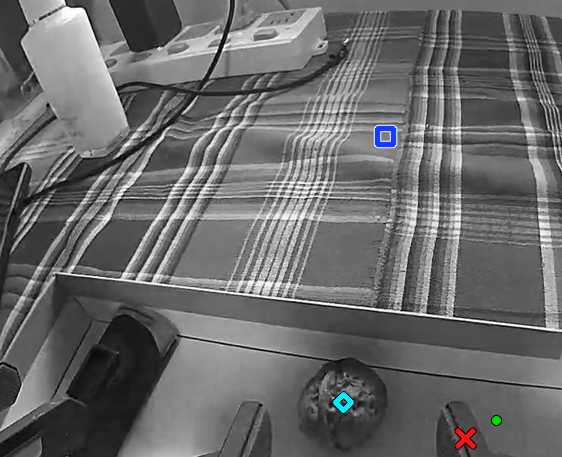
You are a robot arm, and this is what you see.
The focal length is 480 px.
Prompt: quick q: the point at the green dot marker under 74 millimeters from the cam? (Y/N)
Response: N

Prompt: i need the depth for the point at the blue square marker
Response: The point at the blue square marker appears at a camera distance of 263 millimeters.

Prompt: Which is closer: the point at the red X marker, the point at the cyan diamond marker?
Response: For the point at the red X marker versus the point at the cyan diamond marker, closer to the camera is the point at the red X marker.

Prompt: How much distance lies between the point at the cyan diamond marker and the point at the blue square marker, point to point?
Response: The Euclidean distance from the point at the cyan diamond marker to the point at the blue square marker measures 170 millimeters.

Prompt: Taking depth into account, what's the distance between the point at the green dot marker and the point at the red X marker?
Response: A string stretched from the point at the green dot marker to the point at the red X marker would measure 58 millimeters.

